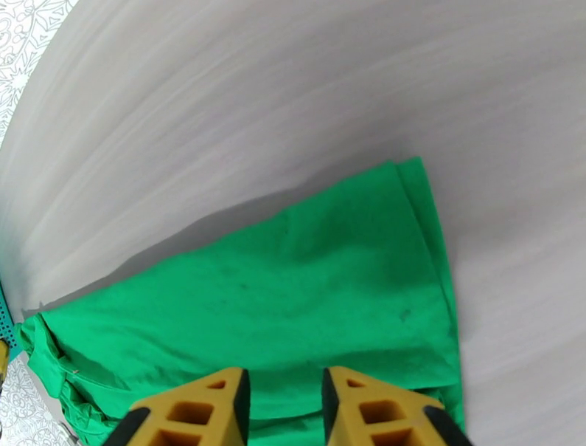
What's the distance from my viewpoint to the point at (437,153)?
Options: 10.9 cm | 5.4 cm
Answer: 10.9 cm
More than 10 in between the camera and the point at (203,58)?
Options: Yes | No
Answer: No
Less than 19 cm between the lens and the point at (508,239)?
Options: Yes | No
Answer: Yes
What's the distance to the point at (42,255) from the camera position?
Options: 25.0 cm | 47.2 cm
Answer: 25.0 cm
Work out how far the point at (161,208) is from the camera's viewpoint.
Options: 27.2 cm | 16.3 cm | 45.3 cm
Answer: 16.3 cm
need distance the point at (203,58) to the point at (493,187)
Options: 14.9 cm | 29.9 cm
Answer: 14.9 cm
